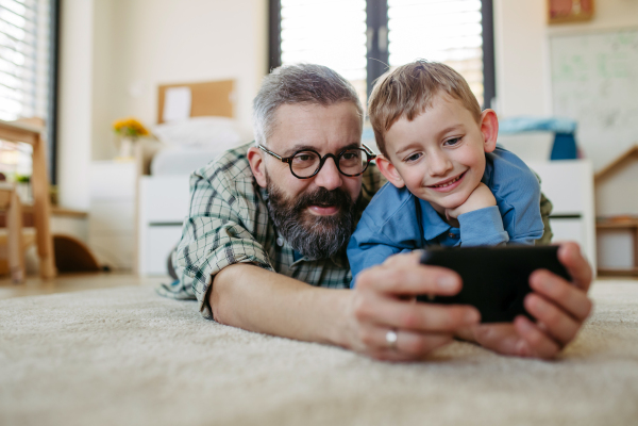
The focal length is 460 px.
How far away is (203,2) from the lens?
160 inches

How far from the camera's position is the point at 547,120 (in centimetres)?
234

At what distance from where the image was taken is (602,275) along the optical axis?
2.53 metres

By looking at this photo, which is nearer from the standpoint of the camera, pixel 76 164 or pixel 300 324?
pixel 300 324

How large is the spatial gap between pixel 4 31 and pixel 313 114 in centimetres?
348

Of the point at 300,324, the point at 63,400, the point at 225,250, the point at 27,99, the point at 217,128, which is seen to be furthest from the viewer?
the point at 27,99

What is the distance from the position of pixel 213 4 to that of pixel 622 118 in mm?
3387

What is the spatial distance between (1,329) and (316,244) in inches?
23.3

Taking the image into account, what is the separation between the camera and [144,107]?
4.13m

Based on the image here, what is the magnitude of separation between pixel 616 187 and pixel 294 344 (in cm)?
329

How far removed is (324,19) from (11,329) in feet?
12.1

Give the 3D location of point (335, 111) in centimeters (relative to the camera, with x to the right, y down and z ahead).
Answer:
(3, -21, 96)

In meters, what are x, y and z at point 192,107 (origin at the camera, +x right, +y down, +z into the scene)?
(-1.10, -0.93, 4.04)

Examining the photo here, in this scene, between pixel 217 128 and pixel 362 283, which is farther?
pixel 217 128

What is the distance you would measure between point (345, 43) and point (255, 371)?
3.75 m

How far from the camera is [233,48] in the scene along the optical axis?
3977mm

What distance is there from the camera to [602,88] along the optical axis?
11.0 ft

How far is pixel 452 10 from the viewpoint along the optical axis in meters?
3.71

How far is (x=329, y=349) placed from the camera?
0.60 metres

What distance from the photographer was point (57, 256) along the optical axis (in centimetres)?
324

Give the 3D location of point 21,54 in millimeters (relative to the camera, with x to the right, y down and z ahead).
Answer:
(-2278, -1210, 3531)

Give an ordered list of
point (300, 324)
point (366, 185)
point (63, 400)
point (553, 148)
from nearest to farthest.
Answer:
point (63, 400) < point (300, 324) < point (366, 185) < point (553, 148)
